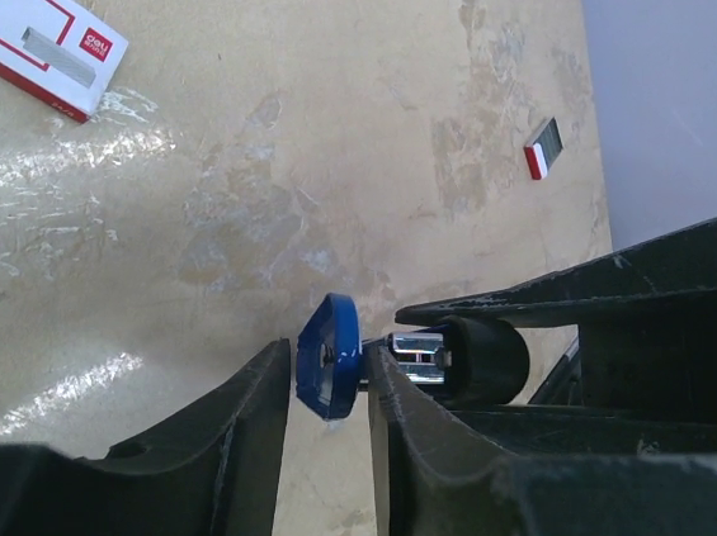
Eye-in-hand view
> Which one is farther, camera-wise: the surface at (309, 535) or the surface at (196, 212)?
The surface at (309, 535).
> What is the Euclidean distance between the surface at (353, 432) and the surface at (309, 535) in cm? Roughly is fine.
7 centimeters.
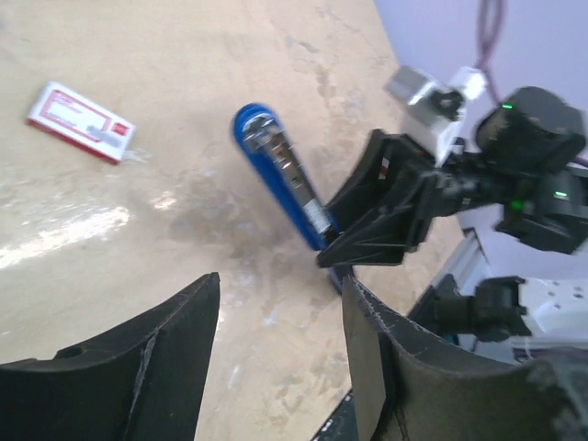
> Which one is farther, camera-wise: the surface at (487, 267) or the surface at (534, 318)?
The surface at (487, 267).
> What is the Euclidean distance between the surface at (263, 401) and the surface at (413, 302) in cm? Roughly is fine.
33 centimeters.
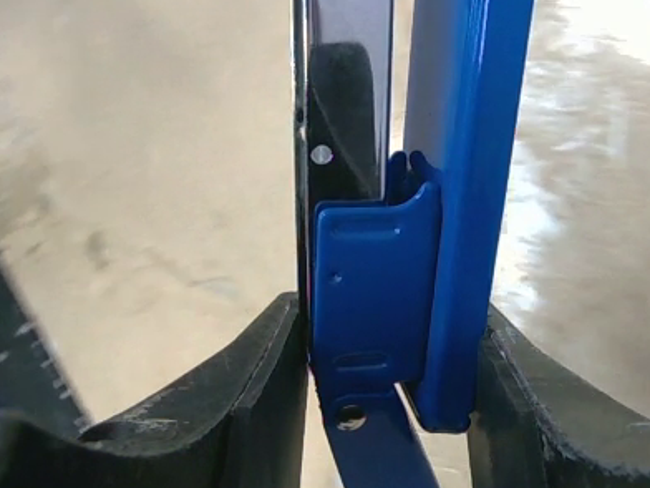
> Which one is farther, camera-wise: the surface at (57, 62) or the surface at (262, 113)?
The surface at (57, 62).
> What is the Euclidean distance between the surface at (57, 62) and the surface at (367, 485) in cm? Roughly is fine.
34 centimeters.
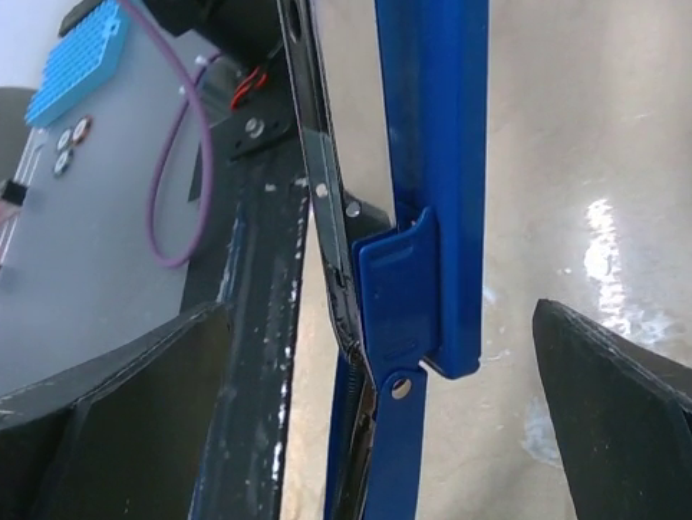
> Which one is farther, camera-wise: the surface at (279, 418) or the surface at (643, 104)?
The surface at (279, 418).
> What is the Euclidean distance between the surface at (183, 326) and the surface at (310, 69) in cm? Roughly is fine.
6 centimeters.
